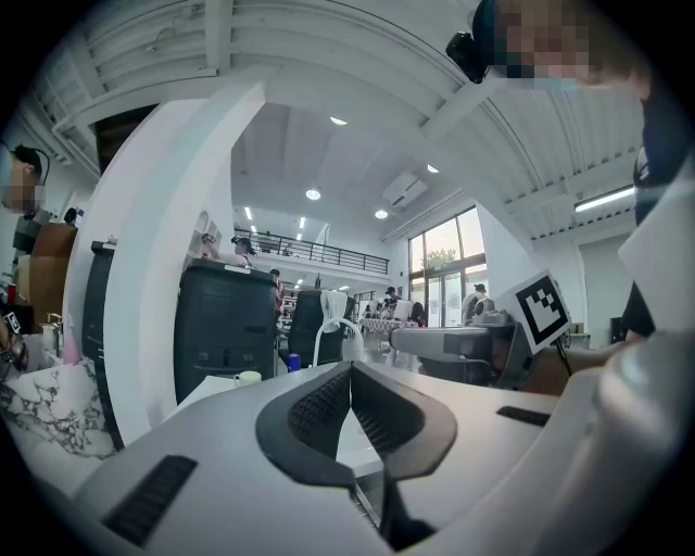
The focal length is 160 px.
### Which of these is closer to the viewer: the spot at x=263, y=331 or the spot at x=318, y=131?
spot at x=263, y=331

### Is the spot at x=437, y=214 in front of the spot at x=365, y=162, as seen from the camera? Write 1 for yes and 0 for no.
0

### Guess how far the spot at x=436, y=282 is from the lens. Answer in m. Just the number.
5.36

